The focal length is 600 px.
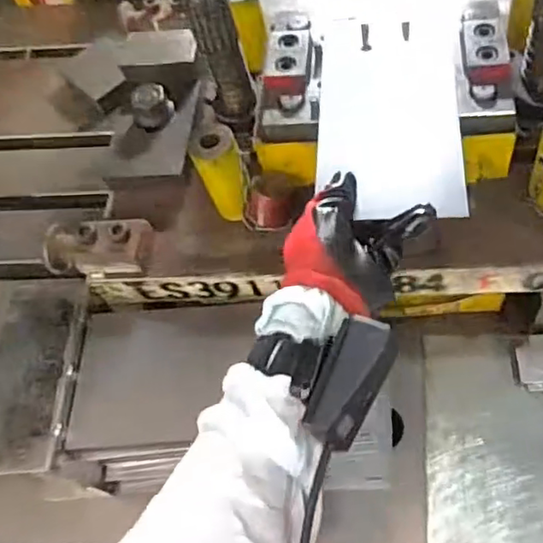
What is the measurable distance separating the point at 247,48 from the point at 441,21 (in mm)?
206

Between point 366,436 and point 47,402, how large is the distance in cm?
28.0

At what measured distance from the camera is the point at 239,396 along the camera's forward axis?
0.356 metres

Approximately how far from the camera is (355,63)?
0.550m

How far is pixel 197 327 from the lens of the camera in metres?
0.602

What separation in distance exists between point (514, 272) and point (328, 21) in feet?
0.989

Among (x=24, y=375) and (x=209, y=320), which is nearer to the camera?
(x=24, y=375)

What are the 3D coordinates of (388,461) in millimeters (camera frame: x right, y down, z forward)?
(116, 183, 585)

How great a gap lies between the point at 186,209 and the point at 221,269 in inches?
3.01

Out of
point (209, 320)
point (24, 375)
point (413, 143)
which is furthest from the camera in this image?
point (209, 320)

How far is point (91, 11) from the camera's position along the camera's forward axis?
106.3 cm

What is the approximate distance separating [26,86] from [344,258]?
720mm

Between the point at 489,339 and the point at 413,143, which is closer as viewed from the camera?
the point at 413,143

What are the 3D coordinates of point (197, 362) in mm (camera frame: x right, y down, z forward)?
(-66, 86, 603)

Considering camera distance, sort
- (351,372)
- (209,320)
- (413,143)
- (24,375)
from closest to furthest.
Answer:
(351,372), (413,143), (24,375), (209,320)

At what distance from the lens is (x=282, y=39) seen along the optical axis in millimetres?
565

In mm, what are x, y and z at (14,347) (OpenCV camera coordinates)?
(-211, 62, 555)

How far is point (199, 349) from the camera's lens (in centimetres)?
60.5

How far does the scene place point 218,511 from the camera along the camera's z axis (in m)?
0.316

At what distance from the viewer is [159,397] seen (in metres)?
0.592

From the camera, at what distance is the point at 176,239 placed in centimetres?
59.3

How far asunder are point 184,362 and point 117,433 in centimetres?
8.2
